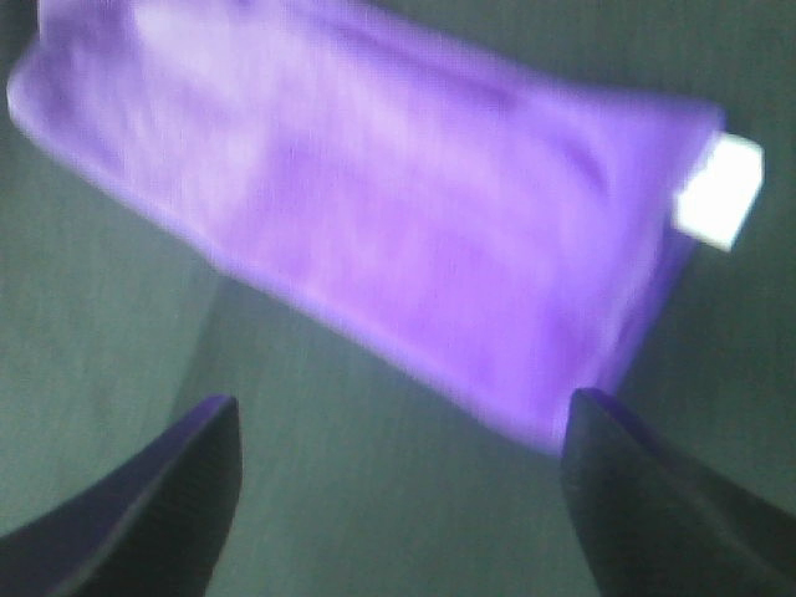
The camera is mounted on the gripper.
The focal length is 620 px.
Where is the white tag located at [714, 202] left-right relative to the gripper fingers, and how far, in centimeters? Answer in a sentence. The left/right gap between the gripper fingers and the white tag located at [714, 202] measures 10.5 cm to the right.
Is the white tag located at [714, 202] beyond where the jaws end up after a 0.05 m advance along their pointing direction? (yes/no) Yes.
